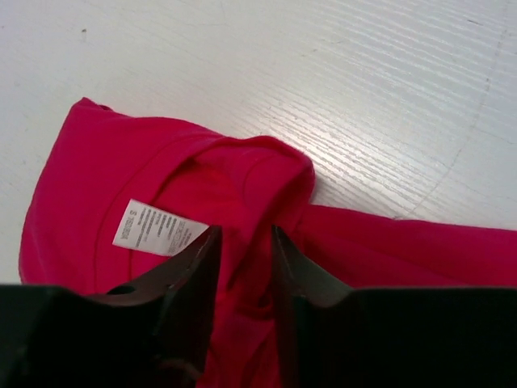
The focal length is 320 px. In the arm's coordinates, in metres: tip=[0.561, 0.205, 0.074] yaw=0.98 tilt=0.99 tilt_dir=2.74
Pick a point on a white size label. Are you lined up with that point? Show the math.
White size label: at (148, 229)
Spot straight below the gripper: (249, 233)
Gap right in the image ≈ -0.053 m
Gap up in the image ≈ 0.000 m
Image right, in the arm's axes = (cos(yaw), sin(yaw)) = (cos(0.98), sin(0.98)) = (0.557, 0.830)
Image up, in the arm's axes = (-sin(yaw), cos(yaw)) = (-0.830, 0.557)
Move = gap right · image right + gap up · image up = -0.053 · (0.557, 0.830) + 0.000 · (-0.830, 0.557) = (-0.030, -0.044) m
Goal = tip + move = (0.561, 0.205) + (-0.030, -0.044) = (0.531, 0.161) m
Distance to move = √((-0.030)² + (-0.044)²) = 0.053 m
Lined up (within 0.02 m)? 0.053 ≥ 0.02, so no
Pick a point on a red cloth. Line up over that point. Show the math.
Red cloth: at (111, 158)
Spot straight below the gripper: (249, 233)
Gap right in the image ≈ -0.089 m
Gap up in the image ≈ 0.043 m
Image right, in the arm's axes = (cos(yaw), sin(yaw)) = (cos(0.98), sin(0.98)) = (0.557, 0.830)
Image up, in the arm's axes = (-sin(yaw), cos(yaw)) = (-0.830, 0.557)
Move = gap right · image right + gap up · image up = -0.089 · (0.557, 0.830) + 0.043 · (-0.830, 0.557) = (-0.085, -0.050) m
Goal = tip + move = (0.561, 0.205) + (-0.085, -0.050) = (0.476, 0.155) m
Distance to move = √((-0.085)² + (-0.050)²) = 0.099 m
Lined up before the move (within 0.02 m)? 0.099 ≥ 0.02, so no
